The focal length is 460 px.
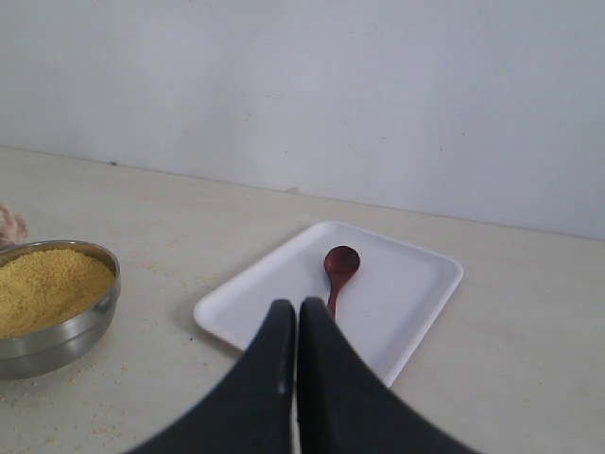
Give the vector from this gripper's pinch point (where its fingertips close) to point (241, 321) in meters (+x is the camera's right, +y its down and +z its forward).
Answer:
(-0.056, 0.078, 0.328)

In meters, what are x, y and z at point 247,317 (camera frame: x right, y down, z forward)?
(-0.052, 0.107, 0.454)

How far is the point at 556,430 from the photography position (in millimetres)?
351

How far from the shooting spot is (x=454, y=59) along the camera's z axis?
568 mm

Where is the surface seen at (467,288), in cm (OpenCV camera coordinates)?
(18.3, 9.0, 51.3)

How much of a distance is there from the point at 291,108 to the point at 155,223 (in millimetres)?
247

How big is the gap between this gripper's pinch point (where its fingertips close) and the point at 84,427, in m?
0.297

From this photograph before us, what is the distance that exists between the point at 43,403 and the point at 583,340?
0.471 m

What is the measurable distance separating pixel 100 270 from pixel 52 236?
0.200 metres

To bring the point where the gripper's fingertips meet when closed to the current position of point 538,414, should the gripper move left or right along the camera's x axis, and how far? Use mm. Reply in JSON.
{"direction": "right", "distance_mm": 184}

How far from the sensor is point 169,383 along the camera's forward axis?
14.92 inches

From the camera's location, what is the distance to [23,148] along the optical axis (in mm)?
857

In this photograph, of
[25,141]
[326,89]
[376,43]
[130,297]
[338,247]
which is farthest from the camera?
[25,141]

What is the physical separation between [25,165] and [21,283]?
1.502ft

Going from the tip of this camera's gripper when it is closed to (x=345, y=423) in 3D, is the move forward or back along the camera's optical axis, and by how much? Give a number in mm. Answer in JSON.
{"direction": "back", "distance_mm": 54}

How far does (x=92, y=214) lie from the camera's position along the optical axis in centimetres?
64.4

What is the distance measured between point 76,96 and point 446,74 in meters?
0.576

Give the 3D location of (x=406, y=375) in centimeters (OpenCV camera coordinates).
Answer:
(9.0, 14.2, 39.6)

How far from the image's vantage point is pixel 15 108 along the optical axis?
2.663 feet

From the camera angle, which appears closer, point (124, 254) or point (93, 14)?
point (124, 254)

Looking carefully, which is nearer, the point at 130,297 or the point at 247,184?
the point at 130,297

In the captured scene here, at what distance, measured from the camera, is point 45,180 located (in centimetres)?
74.3

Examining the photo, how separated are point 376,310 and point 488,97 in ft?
0.997

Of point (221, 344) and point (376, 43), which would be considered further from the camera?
point (376, 43)

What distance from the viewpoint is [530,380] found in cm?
39.5

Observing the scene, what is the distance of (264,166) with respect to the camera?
722mm

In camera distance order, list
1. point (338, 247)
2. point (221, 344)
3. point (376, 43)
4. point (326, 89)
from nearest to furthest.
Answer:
point (221, 344) < point (338, 247) < point (376, 43) < point (326, 89)
